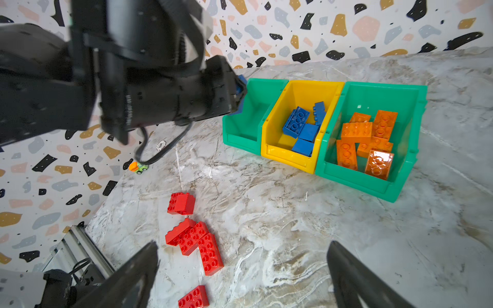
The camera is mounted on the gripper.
**How far ahead of your fingertips is the loose red bricks seen at <197, 240>, counting only the way the gripper faces?
Options: 90 mm | 185 mm | 129 mm**
185 mm

**Determine the left-right offset of the loose red bricks seen at <197, 240> from the fingertips.
Options: left by 98 mm | right by 98 mm**
left by 98 mm

